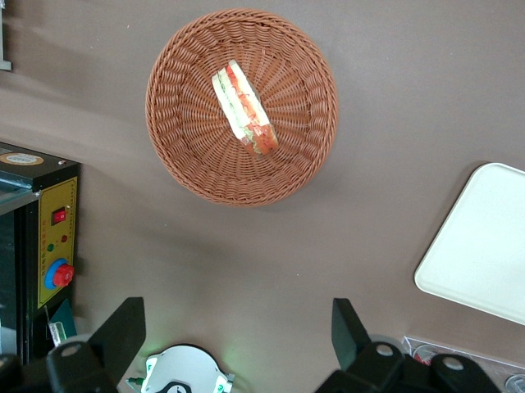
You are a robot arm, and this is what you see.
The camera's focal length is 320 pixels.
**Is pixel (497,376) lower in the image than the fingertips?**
yes

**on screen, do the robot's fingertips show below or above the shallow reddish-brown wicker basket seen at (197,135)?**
below

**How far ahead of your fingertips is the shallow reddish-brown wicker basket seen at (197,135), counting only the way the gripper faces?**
395 mm

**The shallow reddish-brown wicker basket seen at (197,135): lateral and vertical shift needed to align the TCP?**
left: 99 mm, then up: 99 mm

